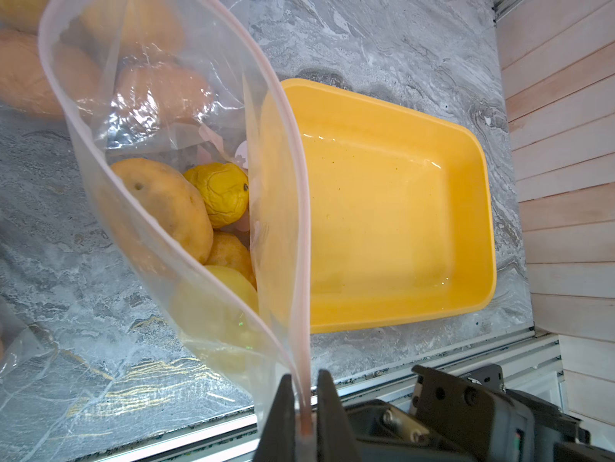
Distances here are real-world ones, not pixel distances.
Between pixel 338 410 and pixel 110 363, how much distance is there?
0.857ft

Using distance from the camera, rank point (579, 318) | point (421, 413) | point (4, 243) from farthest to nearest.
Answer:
point (579, 318)
point (4, 243)
point (421, 413)

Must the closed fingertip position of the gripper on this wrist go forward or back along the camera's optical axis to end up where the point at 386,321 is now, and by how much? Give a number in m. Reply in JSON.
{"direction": "forward", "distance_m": 0.184}

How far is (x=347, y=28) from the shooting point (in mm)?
401

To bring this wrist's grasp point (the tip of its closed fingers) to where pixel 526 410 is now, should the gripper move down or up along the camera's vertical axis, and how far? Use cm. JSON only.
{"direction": "down", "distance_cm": 3.2}

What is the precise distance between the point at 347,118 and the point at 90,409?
1.287 feet

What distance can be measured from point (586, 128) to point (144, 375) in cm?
80.7

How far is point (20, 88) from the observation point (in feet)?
0.639

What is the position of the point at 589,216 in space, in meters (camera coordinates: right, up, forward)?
(0.544, 0.027, 0.501)

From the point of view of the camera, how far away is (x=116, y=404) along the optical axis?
0.235 meters

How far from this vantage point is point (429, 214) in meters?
0.424

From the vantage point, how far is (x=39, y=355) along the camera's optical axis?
0.217 meters

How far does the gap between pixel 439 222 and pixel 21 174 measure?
0.515m

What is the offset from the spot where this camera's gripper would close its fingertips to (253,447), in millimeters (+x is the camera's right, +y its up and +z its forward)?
(-58, -170, 184)

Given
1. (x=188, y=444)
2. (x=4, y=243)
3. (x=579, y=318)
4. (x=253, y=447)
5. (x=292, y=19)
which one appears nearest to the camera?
(x=4, y=243)

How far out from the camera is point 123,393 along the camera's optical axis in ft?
0.782

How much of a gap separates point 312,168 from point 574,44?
606mm

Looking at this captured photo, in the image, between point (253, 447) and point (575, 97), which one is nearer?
point (253, 447)

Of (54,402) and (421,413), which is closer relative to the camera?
(421,413)

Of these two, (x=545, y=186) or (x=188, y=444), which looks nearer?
(x=188, y=444)

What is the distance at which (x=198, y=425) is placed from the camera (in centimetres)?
26.1

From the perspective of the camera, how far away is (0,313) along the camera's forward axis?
0.206 m

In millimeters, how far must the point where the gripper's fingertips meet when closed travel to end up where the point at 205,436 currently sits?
247

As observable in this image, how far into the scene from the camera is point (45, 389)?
217 mm

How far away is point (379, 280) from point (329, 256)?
88 mm

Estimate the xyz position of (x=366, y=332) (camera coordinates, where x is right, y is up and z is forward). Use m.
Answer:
(0.082, -0.131, 0.355)

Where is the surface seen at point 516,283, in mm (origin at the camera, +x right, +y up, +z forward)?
(413, -97, 512)
